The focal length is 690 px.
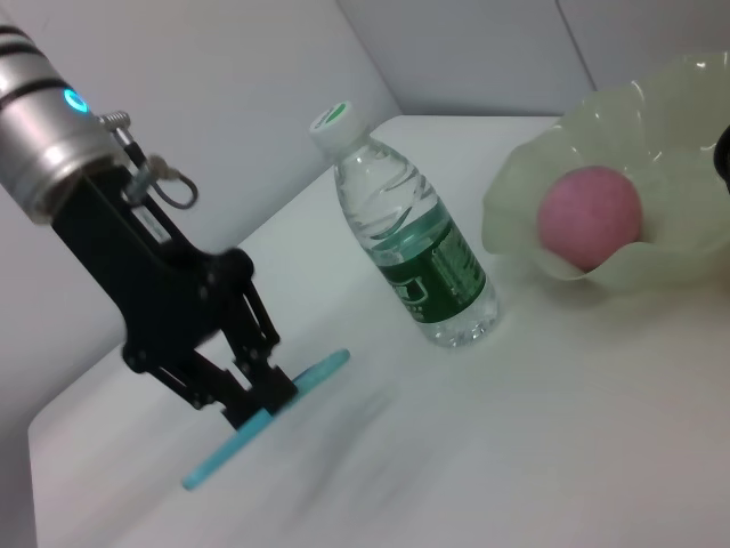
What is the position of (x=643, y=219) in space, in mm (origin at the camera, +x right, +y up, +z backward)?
(182, 38, -466)

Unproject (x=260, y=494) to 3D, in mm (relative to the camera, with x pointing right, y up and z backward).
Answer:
(-76, -148, -469)

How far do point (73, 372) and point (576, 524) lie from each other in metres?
0.689

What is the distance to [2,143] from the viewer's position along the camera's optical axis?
31.7cm

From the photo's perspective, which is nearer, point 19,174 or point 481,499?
point 19,174

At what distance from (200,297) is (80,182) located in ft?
0.250

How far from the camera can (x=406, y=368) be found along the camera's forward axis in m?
0.488

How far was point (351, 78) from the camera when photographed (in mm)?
927

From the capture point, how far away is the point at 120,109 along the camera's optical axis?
804 mm

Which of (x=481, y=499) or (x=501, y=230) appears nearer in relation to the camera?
(x=481, y=499)

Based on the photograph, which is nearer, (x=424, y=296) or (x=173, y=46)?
(x=424, y=296)

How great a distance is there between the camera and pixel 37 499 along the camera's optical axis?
0.644 m

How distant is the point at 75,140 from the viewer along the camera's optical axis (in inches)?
12.76

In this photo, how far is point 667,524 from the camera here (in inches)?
11.82

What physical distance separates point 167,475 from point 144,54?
493mm

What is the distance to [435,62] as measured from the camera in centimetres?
79.4

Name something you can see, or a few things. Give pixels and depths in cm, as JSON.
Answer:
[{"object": "bottle", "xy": [416, 257], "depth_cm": 43.1}]

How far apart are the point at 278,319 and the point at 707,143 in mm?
388
